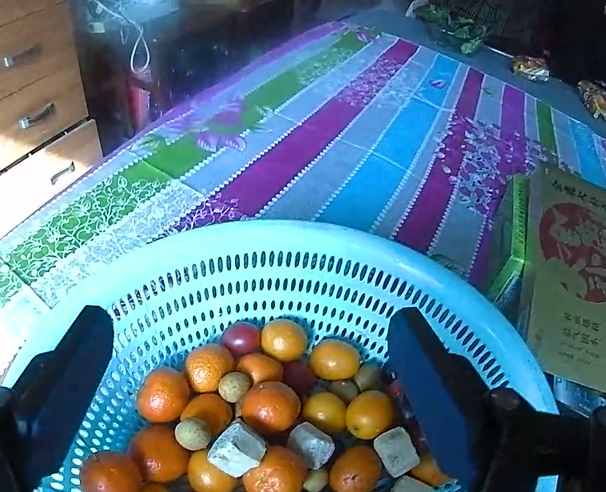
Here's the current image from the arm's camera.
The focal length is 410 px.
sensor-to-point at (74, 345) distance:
8.6 centimeters.
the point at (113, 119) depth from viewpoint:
120.8 centimeters.
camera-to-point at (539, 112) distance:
81.9 centimeters.
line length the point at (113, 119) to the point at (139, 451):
123.7 centimeters.
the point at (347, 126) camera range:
61.7 centimeters.
